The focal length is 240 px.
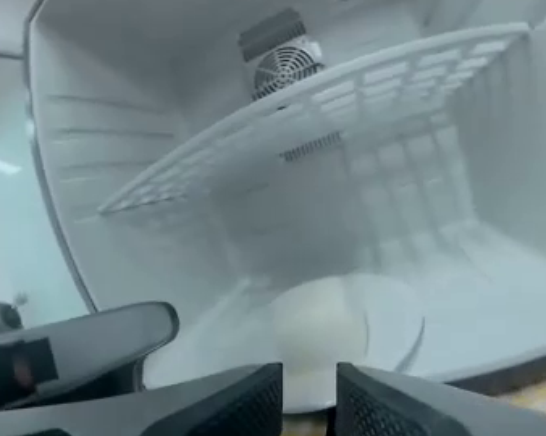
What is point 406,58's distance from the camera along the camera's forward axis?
0.371 ft

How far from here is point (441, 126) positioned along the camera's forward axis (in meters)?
0.240

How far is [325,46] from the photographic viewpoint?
27.1 cm

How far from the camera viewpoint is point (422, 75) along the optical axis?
0.145 meters

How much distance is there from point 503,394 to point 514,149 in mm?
183

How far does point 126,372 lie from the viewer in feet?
0.357

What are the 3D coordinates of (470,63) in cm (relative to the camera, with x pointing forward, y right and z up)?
(12.7, 13.4, 11.5)

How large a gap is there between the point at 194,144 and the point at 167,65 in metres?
0.297

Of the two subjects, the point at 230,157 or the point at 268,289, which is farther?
the point at 268,289

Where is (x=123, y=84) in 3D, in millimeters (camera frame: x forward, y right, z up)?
(284, -196, 175)

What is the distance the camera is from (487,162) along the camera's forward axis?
0.185 meters

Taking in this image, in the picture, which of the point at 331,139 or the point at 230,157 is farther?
the point at 331,139

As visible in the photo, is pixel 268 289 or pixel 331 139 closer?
pixel 331 139

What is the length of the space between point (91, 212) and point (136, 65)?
230mm

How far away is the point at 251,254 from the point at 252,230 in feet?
0.125

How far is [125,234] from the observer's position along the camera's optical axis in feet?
0.791

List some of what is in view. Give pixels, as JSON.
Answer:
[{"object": "white wire shelf", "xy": [319, 107]}]

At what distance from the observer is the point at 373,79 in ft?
0.460
